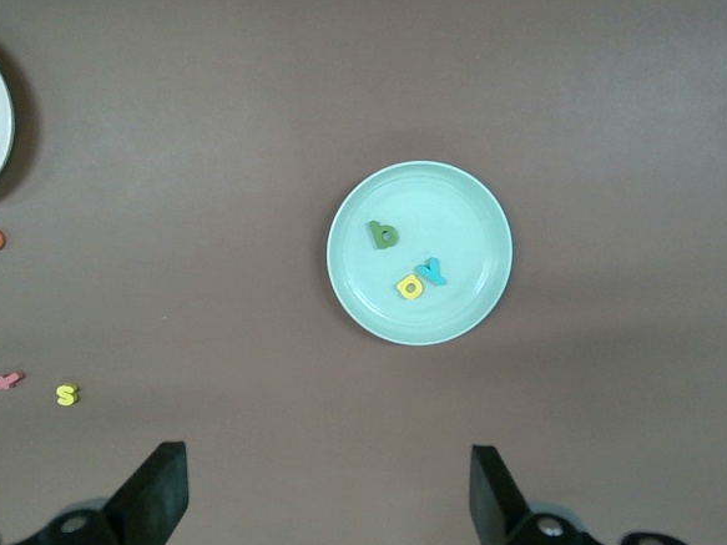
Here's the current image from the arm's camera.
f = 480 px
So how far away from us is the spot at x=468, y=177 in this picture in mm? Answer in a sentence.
The estimated depth of the spot at x=468, y=177 from the camera is 505 mm.
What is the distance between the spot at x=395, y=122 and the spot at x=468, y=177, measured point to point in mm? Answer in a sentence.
The straight-line distance between the spot at x=395, y=122 and the spot at x=468, y=177 is 98 mm.
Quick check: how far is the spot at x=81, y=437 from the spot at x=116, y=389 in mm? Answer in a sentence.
Going straight from the spot at x=81, y=437 to the spot at x=116, y=389 covers 77 mm.
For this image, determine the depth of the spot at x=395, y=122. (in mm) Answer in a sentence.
The distance between the camera and the spot at x=395, y=122 comes out to 520 mm.
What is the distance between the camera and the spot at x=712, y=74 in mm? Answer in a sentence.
Along the camera's viewing axis, the spot at x=712, y=74 is 514 mm out.
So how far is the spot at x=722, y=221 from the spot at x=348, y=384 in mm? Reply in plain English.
Straight-line distance, the spot at x=722, y=221 to the spot at x=348, y=384: 463 mm.
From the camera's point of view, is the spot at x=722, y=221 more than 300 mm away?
yes
